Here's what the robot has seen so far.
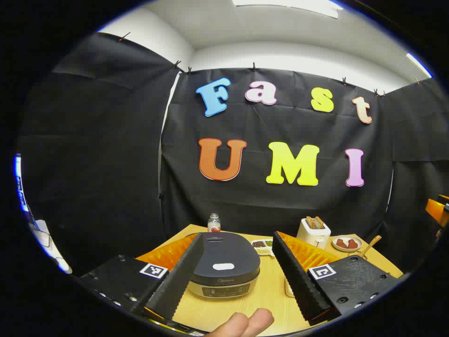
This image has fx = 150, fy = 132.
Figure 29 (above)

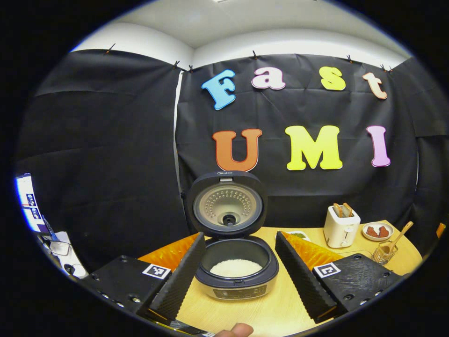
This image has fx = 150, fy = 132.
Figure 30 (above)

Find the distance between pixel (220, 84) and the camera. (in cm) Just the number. 89.6
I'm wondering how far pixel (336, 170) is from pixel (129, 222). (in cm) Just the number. 124.3
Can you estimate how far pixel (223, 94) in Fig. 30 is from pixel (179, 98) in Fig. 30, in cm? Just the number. 34.2
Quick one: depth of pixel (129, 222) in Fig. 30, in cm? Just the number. 70.7
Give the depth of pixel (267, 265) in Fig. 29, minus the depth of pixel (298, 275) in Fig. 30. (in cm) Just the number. 39.0
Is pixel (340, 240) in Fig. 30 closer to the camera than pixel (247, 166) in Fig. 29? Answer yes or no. Yes
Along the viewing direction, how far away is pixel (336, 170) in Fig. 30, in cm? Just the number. 65.5
